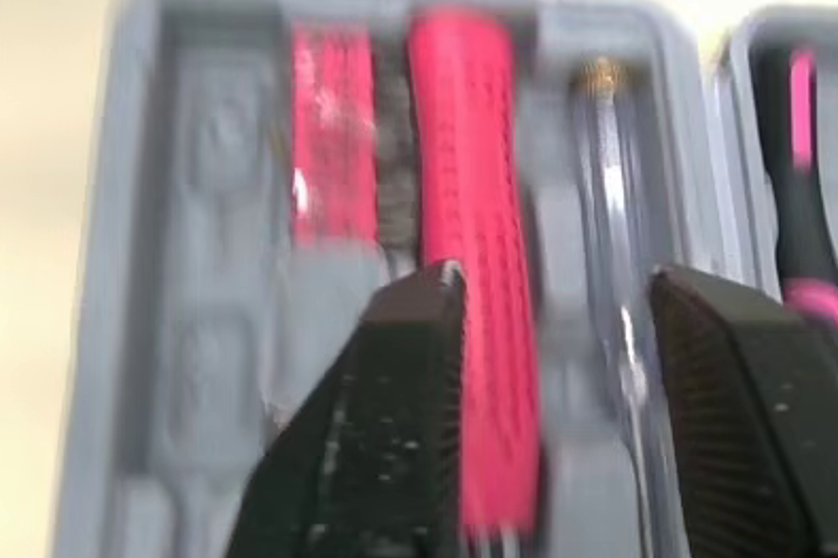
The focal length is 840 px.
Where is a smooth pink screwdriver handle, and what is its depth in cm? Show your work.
Pixel: (459, 47)
Endpoints: (455, 9), (497, 532)
Size in pixels = √((497 − 455)² + (532 − 9)²) = 525 px
Real size ≈ 10.5 cm
Depth = focal length × real size / size in pixels = 840 × 10.5 / 525 = 16.8 cm
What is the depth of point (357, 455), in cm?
6.3
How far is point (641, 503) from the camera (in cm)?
15.9
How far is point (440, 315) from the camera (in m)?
0.079
